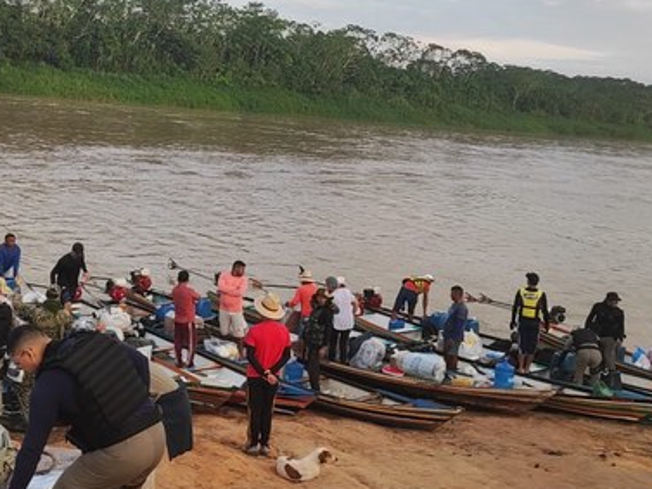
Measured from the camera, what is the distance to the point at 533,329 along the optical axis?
1212 cm

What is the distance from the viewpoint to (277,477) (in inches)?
266

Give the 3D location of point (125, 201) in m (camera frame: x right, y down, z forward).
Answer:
(-6.25, -1.34, 25.36)

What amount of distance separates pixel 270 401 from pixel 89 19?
2933 inches

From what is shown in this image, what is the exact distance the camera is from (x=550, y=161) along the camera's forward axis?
58704 millimetres

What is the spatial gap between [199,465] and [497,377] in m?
5.33

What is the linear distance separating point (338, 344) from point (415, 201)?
2141 centimetres

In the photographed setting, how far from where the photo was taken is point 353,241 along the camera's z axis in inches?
927

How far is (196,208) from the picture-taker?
84.2 feet

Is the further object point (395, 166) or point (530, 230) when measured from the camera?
point (395, 166)

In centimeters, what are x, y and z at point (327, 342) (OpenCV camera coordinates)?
(1, 128, 1093)

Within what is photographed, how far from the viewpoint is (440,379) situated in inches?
420

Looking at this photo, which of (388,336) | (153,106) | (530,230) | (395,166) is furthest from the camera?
(153,106)

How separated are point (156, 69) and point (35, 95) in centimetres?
1412

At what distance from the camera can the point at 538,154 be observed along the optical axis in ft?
212

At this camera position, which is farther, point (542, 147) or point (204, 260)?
point (542, 147)

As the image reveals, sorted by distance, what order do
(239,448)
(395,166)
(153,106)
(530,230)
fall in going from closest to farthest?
(239,448) → (530,230) → (395,166) → (153,106)

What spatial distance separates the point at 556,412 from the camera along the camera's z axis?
11.1 metres

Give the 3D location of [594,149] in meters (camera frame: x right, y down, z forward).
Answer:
(24.68, -8.88, 79.01)

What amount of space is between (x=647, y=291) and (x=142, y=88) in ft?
187

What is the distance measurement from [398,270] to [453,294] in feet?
30.6

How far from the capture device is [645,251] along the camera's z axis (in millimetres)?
27630

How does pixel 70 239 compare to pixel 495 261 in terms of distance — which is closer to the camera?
pixel 70 239
